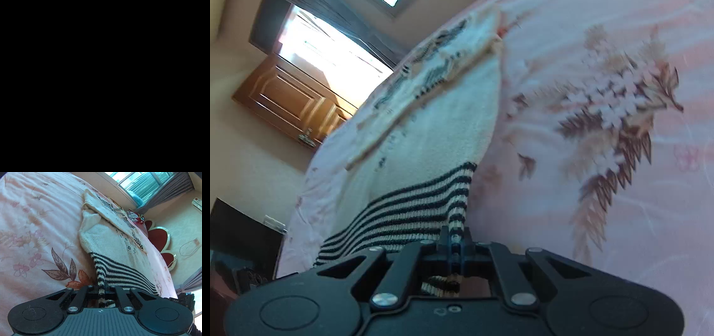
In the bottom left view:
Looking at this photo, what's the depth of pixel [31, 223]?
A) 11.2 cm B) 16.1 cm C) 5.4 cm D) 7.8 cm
A

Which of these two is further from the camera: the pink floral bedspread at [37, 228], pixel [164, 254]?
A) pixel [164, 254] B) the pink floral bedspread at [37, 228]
A

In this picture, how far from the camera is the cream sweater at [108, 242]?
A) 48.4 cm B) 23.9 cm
B

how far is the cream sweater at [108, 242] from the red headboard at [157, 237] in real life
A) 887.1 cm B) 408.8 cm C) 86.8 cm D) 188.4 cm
D

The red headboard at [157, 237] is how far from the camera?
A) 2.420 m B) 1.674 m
B

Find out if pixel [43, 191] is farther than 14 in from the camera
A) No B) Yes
A

